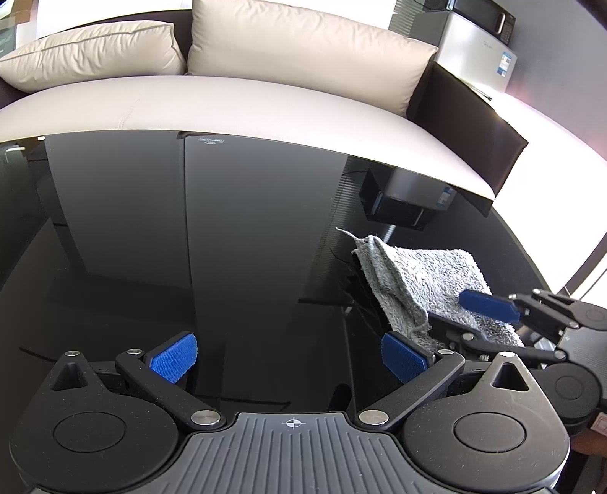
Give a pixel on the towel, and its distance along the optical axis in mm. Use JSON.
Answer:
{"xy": [423, 282], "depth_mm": 225}

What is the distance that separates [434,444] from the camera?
4.6 cm

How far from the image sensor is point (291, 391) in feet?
0.508

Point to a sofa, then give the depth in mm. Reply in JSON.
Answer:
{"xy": [247, 106], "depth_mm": 617}

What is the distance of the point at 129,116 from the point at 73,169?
10.99 inches

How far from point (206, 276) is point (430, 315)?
166mm

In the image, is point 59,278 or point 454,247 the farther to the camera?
point 454,247

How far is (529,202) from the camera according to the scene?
3.511ft

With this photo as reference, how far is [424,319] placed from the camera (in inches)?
7.45

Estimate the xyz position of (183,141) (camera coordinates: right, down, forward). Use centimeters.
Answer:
(-16.8, -15.3, 36.4)

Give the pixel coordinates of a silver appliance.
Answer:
(476,48)

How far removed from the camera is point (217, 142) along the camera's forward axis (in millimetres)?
375

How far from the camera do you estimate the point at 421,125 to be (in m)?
1.121

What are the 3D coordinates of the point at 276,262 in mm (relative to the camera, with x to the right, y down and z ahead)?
(-22, 13, 229)

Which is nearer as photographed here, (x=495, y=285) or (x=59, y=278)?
(x=59, y=278)

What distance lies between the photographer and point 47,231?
0.194 metres

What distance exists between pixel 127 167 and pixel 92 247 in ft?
0.461

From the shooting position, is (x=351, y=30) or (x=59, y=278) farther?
(x=351, y=30)

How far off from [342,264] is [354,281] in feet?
0.063

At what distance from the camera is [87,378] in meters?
0.061
